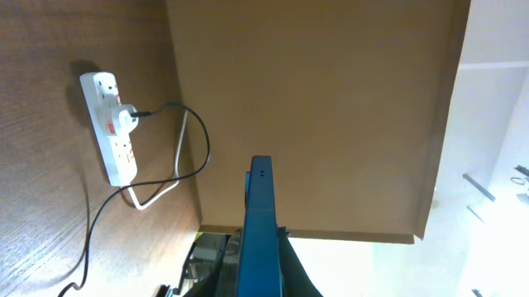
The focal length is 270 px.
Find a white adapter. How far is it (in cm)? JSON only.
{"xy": [114, 123], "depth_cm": 43.5}
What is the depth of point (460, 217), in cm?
247.2
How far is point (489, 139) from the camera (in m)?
2.198
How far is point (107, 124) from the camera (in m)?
0.438
